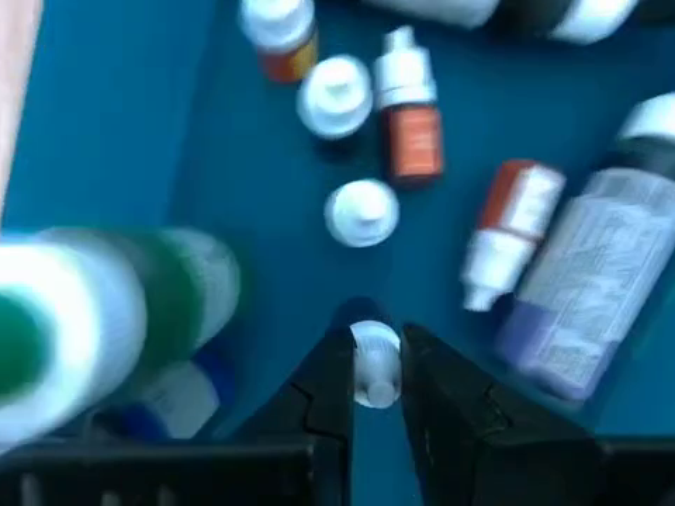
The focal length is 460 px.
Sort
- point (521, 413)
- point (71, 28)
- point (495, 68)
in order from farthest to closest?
point (495, 68) > point (71, 28) > point (521, 413)

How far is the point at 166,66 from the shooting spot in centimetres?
14.4

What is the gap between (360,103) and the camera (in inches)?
4.80

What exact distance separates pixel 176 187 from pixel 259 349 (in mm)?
66

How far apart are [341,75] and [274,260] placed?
74 millimetres

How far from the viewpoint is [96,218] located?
0.127m

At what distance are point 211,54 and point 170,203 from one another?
5.6 cm

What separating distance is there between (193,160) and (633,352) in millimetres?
166

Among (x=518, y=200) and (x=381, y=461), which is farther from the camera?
(x=381, y=461)

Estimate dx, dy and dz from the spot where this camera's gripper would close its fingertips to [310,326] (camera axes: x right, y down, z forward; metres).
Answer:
(-0.018, 0.007, 0.057)

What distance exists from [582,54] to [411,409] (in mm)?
142

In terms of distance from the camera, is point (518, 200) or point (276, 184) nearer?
point (518, 200)

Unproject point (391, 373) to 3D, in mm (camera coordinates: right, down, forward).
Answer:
(12, 28, 105)

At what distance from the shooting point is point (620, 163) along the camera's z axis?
13.3 centimetres

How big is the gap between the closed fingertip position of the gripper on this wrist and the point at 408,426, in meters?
0.023

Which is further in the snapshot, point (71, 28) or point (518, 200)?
point (518, 200)

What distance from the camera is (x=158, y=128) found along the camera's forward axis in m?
0.147

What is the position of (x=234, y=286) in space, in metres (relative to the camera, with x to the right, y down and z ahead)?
(-0.035, 0.011, 0.151)

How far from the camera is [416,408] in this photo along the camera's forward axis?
0.284 ft

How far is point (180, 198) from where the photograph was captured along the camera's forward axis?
0.164m

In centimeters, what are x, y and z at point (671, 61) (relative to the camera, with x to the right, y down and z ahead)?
(11.7, -6.7, 16.1)

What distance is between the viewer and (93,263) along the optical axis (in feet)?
0.242

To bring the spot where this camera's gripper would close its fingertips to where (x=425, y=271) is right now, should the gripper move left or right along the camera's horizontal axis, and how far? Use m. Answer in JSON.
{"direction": "right", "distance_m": 0.024}

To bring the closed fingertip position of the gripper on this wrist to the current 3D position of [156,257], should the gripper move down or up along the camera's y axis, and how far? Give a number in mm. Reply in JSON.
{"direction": "up", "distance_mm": 19}

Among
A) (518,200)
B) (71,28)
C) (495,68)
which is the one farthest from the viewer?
(495,68)

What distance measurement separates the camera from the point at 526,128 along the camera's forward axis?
0.531 ft
